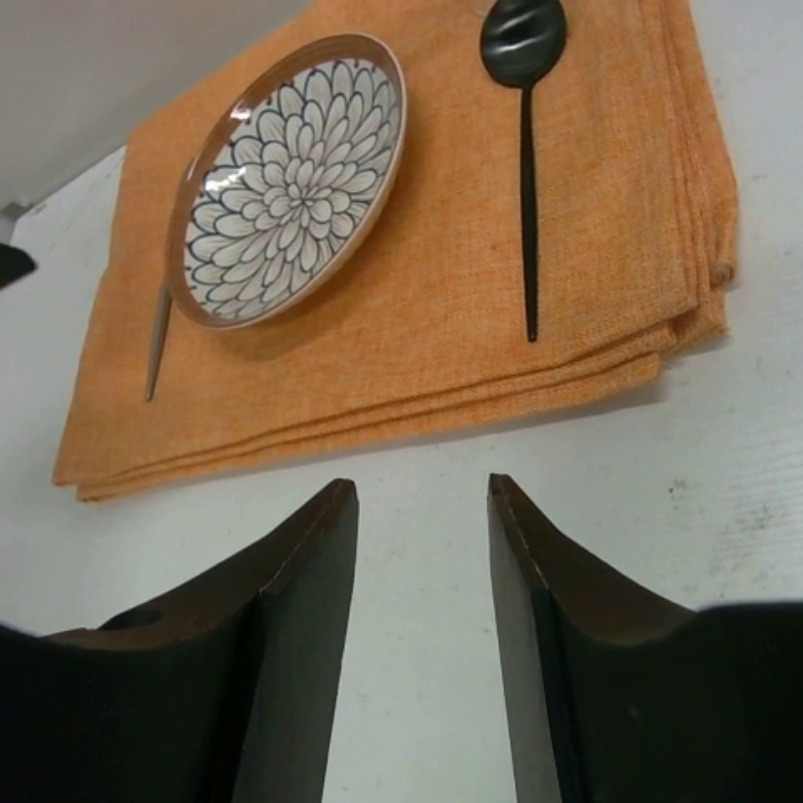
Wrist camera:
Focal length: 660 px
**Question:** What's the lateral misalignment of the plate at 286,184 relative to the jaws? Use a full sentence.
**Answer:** The off-center distance of the plate at 286,184 from the gripper centerline is 10 centimetres to the left.

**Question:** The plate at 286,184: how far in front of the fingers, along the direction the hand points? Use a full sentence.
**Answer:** The plate at 286,184 lies ahead of the gripper tips, along the gripper axis, by 32 centimetres.

